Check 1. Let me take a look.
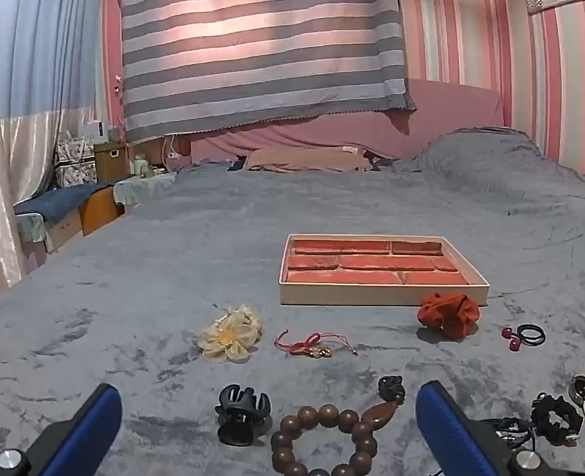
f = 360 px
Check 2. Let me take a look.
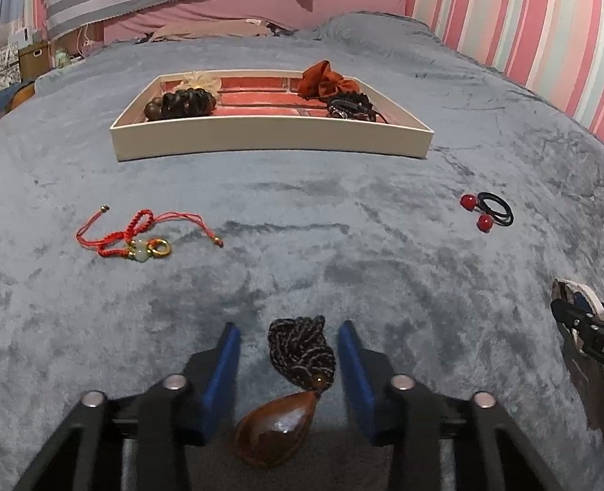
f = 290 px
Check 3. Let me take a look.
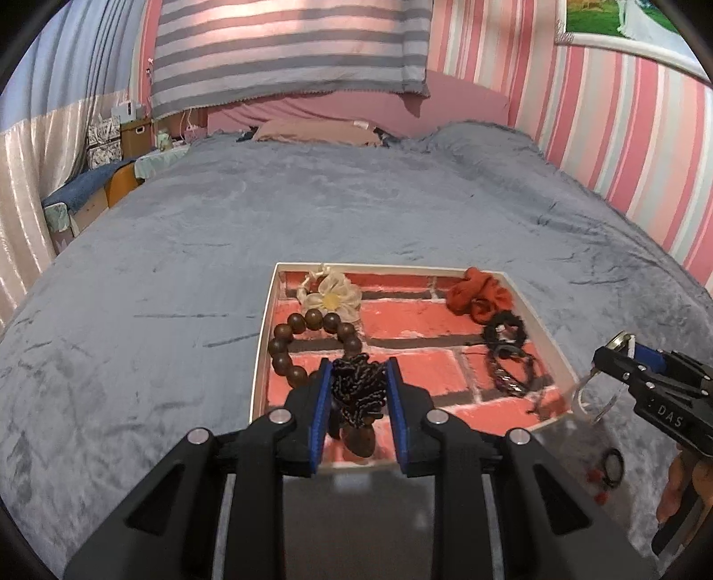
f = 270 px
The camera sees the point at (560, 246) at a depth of 560 millimeters.
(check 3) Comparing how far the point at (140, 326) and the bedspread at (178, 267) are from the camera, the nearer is the point at (140, 326).
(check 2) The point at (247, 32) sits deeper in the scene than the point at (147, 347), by 1095 millimeters.
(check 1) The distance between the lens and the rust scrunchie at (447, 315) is 409 millimeters.
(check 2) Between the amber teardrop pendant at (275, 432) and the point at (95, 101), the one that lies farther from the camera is the point at (95, 101).
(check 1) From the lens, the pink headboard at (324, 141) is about 2084 millimeters away.
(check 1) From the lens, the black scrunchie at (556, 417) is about 276 millimeters away.
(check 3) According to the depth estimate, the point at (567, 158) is 1066 millimeters from the camera.
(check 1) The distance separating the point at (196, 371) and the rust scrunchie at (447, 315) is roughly 309 millimeters.
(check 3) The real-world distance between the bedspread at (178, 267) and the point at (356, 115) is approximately 1489 millimeters.
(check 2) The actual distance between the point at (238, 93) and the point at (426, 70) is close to 661 millimeters.
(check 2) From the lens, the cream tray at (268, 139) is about 248 millimeters away.
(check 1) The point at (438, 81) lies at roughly 2064 millimeters from the camera.
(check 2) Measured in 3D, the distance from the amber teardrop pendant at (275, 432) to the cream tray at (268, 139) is 231 millimeters.
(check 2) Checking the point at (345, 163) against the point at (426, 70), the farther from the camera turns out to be the point at (426, 70).
